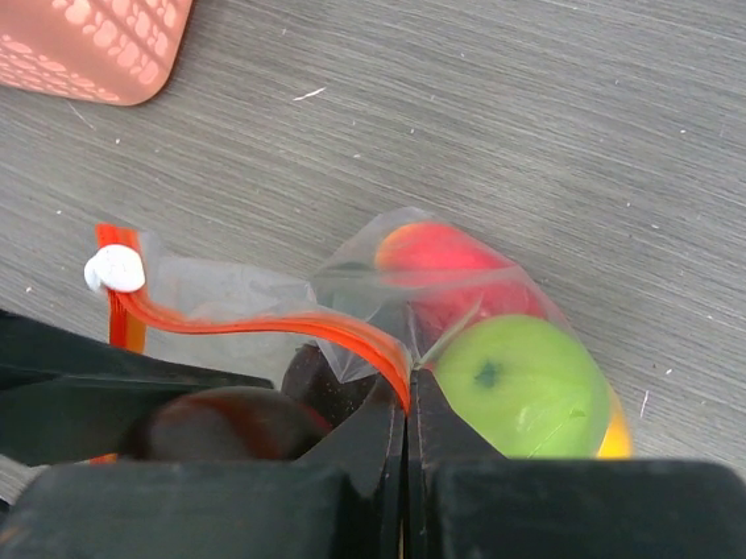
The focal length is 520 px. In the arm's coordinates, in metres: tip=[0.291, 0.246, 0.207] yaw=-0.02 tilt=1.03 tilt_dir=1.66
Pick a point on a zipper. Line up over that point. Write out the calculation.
Zipper: pixel (136, 311)
Where the gripper would land: (464, 387)
Offset right in the image ≈ -0.085 m
Offset up in the image ≈ 0.020 m
Image right, in the arm's axes = (cos(yaw), sin(yaw)) = (cos(-0.02), sin(-0.02)) = (1.000, -0.020)
Image up, in the arm's axes = (-sin(yaw), cos(yaw)) = (0.020, 1.000)
Move = offset right × image right + offset up × image up = -0.085 × (1.000, -0.020) + 0.020 × (0.020, 1.000) = (-0.085, 0.022) m
Target = tip + move = (0.291, 0.246) + (-0.085, 0.022) = (0.206, 0.268) m
Distance to move = √((-0.085)² + 0.022²) = 0.088 m
Lined up already (within 0.02 m)? 0.088 ≥ 0.02, so no
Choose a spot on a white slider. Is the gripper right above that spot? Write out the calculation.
White slider: pixel (115, 268)
Where the gripper would land: (464, 387)
Offset right in the image ≈ -0.092 m
Offset up in the image ≈ 0.034 m
Image right, in the arm's axes = (cos(yaw), sin(yaw)) = (cos(-0.02), sin(-0.02)) = (1.000, -0.020)
Image up, in the arm's axes = (-sin(yaw), cos(yaw)) = (0.020, 1.000)
Move = offset right × image right + offset up × image up = -0.092 × (1.000, -0.020) + 0.034 × (0.020, 1.000) = (-0.091, 0.036) m
Target = tip + move = (0.291, 0.246) + (-0.091, 0.036) = (0.200, 0.282) m
Distance to move = √((-0.091)² + 0.036²) = 0.098 m
Lined up (within 0.02 m)? 0.098 ≥ 0.02, so no
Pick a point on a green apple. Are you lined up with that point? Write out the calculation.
Green apple: pixel (519, 380)
Where the gripper would land: (464, 387)
Offset right in the image ≈ 0.033 m
Offset up in the image ≈ 0.002 m
Image right, in the arm's axes = (cos(yaw), sin(yaw)) = (cos(-0.02), sin(-0.02)) = (1.000, -0.020)
Image up, in the arm's axes = (-sin(yaw), cos(yaw)) = (0.020, 1.000)
Move = offset right × image right + offset up × image up = 0.033 × (1.000, -0.020) + 0.002 × (0.020, 1.000) = (0.033, 0.001) m
Target = tip + move = (0.291, 0.246) + (0.033, 0.001) = (0.324, 0.247) m
Distance to move = √(0.033² + 0.001²) = 0.033 m
Lined up (within 0.02 m)? 0.033 ≥ 0.02, so no
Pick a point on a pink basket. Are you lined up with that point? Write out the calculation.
Pink basket: pixel (98, 48)
Where the gripper would land: (464, 387)
Offset right in the image ≈ -0.220 m
Offset up in the image ≈ 0.210 m
Image right, in the arm's axes = (cos(yaw), sin(yaw)) = (cos(-0.02), sin(-0.02)) = (1.000, -0.020)
Image up, in the arm's axes = (-sin(yaw), cos(yaw)) = (0.020, 1.000)
Move = offset right × image right + offset up × image up = -0.220 × (1.000, -0.020) + 0.210 × (0.020, 1.000) = (-0.216, 0.214) m
Target = tip + move = (0.291, 0.246) + (-0.216, 0.214) = (0.075, 0.460) m
Distance to move = √((-0.216)² + 0.214²) = 0.304 m
Lined up (within 0.02 m)? 0.304 ≥ 0.02, so no
